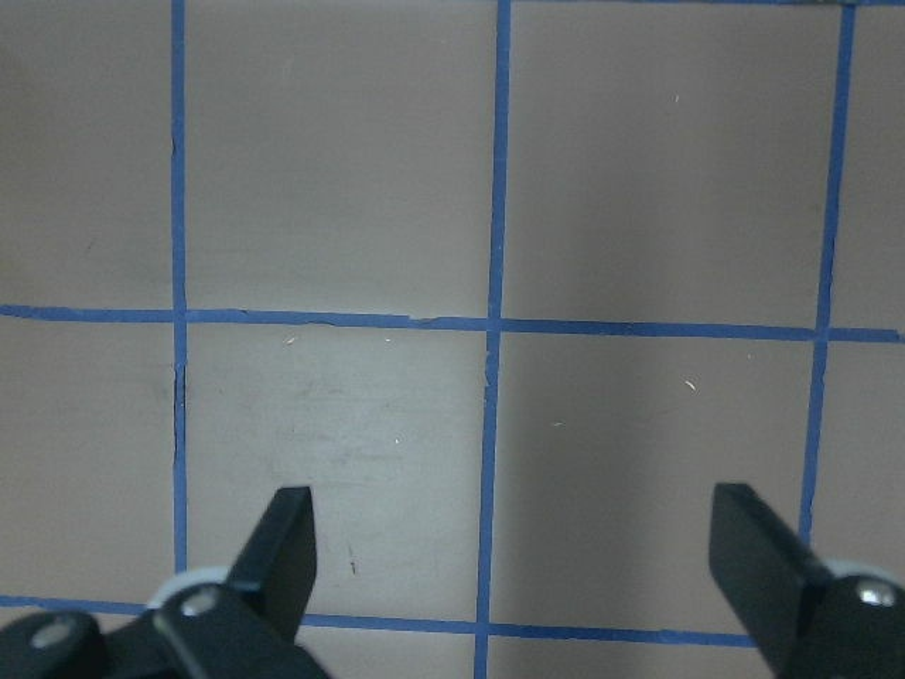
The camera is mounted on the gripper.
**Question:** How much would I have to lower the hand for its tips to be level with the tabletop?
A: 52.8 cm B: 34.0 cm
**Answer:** B

